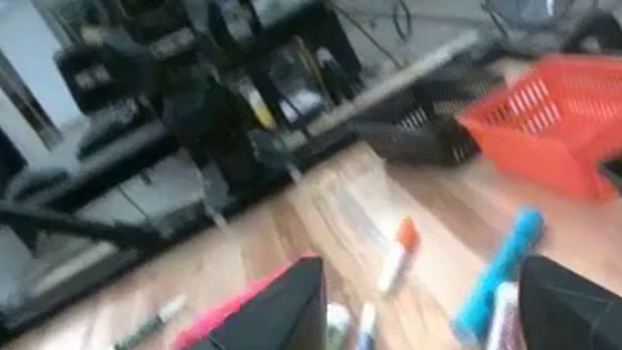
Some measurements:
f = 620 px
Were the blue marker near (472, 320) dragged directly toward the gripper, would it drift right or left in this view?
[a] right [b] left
[b]
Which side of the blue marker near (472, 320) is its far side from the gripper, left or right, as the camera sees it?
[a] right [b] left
[a]
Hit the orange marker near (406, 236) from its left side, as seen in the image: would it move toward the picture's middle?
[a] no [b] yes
[a]
